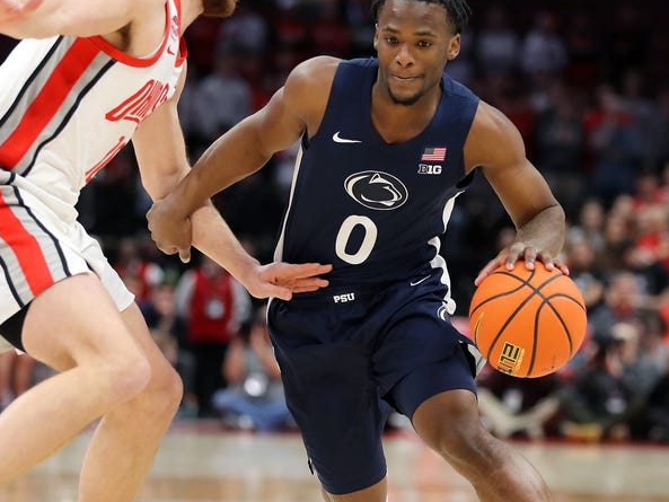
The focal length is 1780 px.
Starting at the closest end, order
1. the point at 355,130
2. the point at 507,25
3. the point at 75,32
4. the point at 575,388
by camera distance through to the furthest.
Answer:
the point at 75,32 < the point at 355,130 < the point at 575,388 < the point at 507,25

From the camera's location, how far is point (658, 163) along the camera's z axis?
67.8ft

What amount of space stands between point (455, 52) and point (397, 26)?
0.30 metres

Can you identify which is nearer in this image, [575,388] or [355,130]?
[355,130]

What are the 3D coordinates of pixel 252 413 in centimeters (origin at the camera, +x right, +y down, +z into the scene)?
(-77, 152, 1661)

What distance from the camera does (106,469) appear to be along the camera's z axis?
5.01 meters

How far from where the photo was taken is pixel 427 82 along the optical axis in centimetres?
518

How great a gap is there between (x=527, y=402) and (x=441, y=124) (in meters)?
11.2

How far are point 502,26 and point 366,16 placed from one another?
2.10m

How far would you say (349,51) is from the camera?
71.6 feet

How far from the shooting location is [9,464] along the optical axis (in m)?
4.51

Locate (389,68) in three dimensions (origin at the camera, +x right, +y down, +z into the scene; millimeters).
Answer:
(160, -529, 5149)

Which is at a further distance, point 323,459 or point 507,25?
point 507,25

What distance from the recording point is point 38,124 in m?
4.82

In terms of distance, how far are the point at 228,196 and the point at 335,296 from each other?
13.7m

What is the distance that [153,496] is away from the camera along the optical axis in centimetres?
953

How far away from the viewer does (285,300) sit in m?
5.53

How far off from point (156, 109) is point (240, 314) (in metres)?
12.0

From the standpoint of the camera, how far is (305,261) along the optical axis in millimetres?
5558

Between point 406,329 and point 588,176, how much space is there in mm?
15418

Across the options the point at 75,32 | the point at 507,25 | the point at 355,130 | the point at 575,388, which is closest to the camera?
the point at 75,32

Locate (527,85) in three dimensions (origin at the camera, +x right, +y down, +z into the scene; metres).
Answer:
(2.35, -2.02, 21.73)

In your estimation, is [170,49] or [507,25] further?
[507,25]
